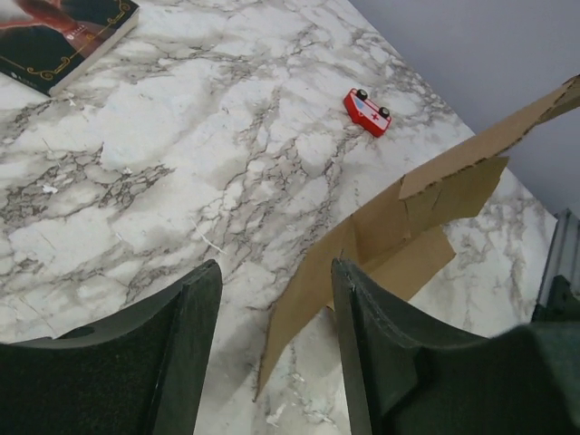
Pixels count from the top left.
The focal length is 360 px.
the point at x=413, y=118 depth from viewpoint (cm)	56.8
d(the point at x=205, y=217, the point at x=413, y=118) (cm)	41.5
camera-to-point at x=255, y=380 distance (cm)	24.9
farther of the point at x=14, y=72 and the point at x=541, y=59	point at x=541, y=59
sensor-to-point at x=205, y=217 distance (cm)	29.6
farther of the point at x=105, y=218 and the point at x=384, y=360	point at x=105, y=218
